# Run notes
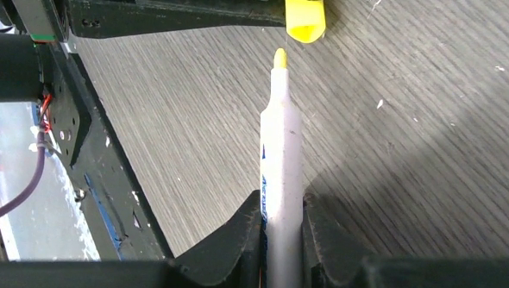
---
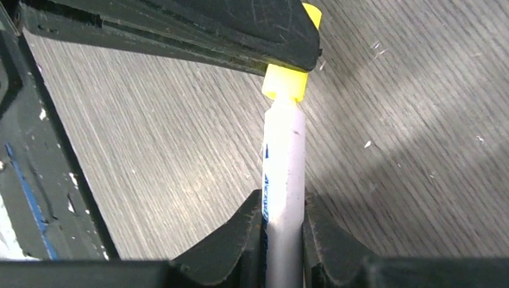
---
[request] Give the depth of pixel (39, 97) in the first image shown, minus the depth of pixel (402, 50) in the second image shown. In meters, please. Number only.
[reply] 0.248
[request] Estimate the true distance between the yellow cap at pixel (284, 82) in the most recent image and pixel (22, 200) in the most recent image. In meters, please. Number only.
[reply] 0.276
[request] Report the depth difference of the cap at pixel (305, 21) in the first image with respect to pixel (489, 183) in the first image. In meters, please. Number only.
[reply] 0.026
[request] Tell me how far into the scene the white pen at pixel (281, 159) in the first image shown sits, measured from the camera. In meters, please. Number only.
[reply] 0.107
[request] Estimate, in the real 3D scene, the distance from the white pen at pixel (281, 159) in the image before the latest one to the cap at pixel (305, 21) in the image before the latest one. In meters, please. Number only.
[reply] 0.048
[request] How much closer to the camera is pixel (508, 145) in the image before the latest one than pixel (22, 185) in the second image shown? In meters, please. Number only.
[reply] 0.208
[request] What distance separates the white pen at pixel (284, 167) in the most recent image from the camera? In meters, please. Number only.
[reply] 0.104
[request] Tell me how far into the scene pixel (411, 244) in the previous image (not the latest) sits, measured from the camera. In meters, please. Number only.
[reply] 0.117
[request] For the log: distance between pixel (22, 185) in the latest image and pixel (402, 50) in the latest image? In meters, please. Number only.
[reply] 0.295
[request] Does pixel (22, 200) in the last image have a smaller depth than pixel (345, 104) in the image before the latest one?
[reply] Nope
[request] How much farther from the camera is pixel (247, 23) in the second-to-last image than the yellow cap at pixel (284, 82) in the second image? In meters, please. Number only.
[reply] 0.023
